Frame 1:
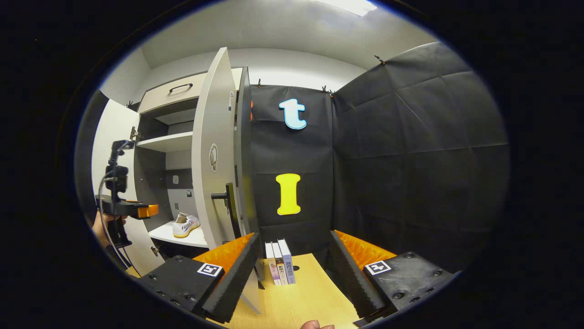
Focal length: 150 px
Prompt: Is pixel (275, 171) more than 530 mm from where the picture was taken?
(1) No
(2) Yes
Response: 2

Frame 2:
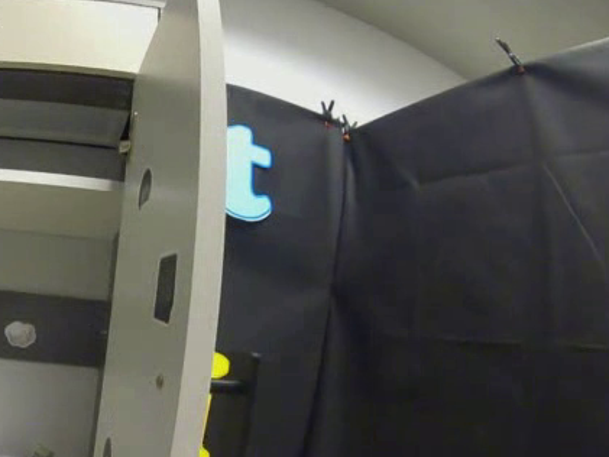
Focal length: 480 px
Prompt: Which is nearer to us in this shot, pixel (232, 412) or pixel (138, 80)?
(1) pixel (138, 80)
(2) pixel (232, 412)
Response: 1

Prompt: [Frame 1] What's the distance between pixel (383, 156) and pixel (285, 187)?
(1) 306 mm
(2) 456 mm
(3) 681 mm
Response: 3

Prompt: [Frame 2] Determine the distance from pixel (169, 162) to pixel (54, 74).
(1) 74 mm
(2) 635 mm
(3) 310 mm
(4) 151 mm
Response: 3

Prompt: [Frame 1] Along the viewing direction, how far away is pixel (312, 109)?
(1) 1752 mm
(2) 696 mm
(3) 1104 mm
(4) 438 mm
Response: 3

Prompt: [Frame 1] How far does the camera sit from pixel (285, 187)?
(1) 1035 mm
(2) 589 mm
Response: 1

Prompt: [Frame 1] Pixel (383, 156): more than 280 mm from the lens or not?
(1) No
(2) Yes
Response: 2

